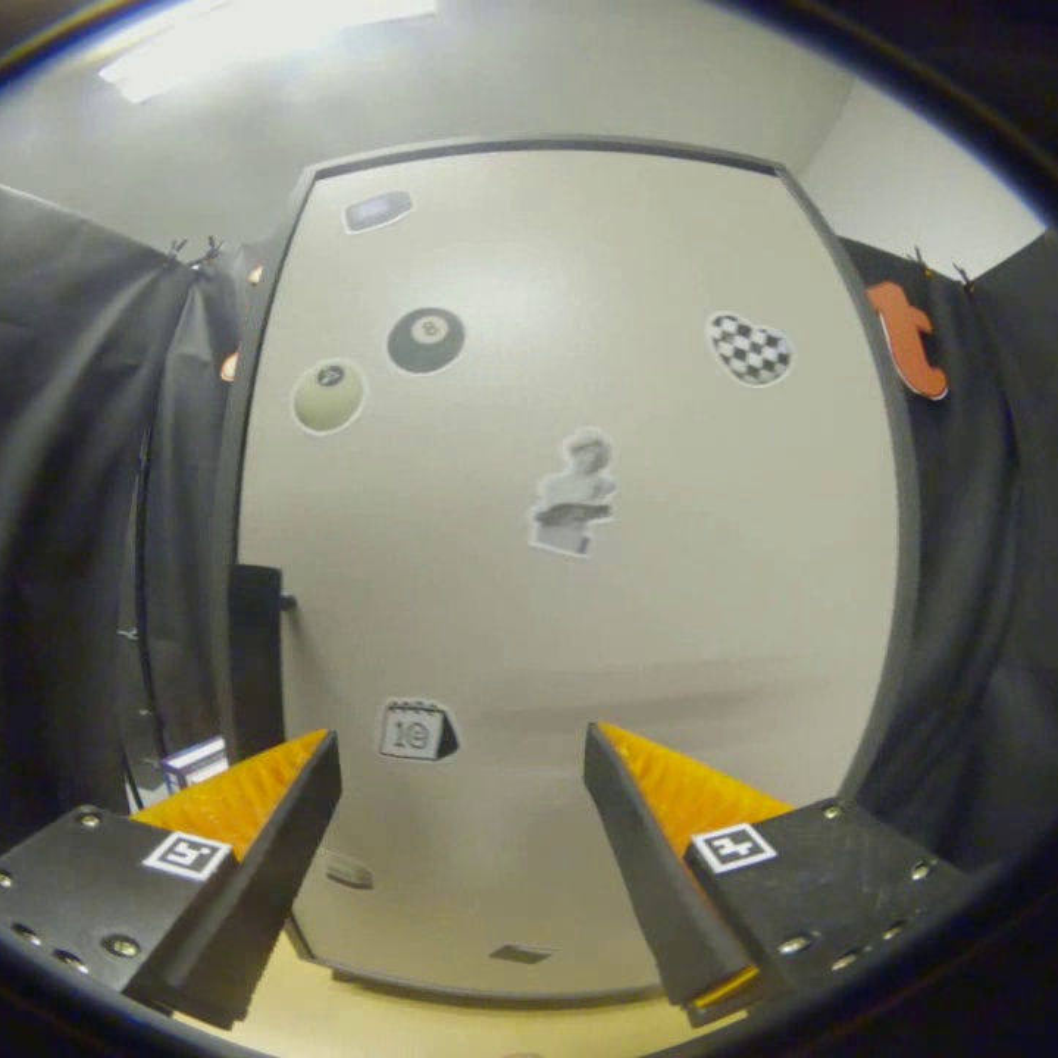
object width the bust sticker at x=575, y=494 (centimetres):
3.6
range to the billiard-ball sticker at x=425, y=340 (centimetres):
24.3
